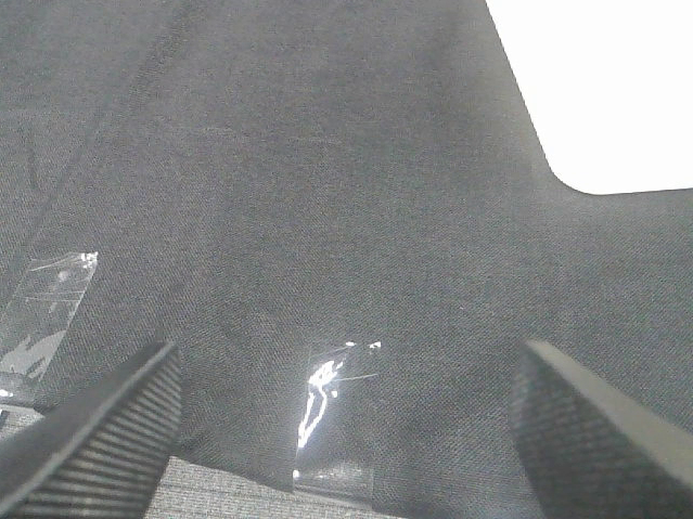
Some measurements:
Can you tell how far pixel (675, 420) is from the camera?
Somewhere near 32.9 cm.
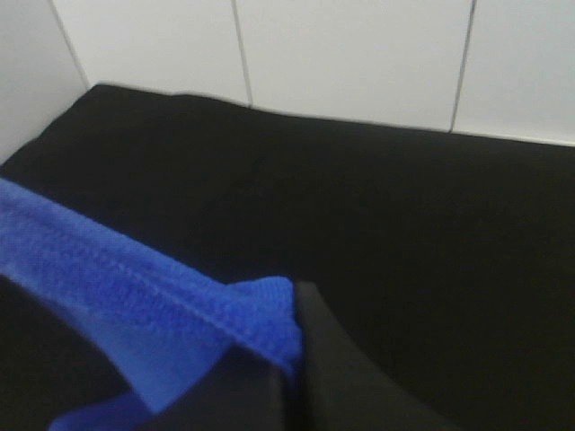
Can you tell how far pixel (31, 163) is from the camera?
Somewhere near 74.0 cm.
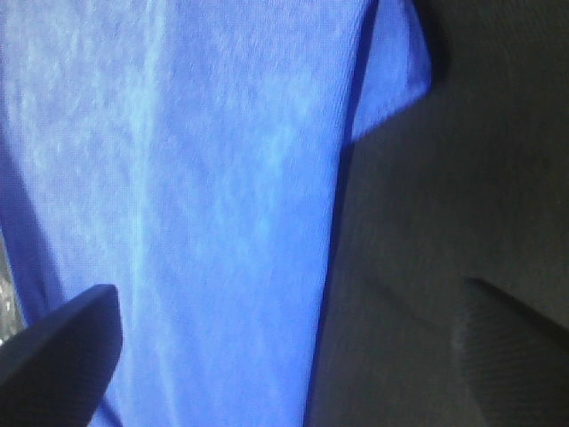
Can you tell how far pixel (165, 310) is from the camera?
Somewhere near 29.1 cm.
